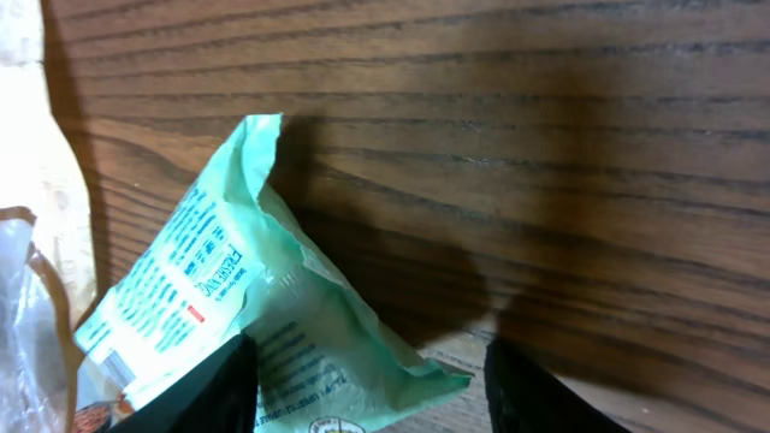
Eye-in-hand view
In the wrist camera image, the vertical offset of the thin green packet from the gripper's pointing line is 1.9 cm up.
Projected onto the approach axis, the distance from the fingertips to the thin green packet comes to 0.6 cm.
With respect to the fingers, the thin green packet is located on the left.
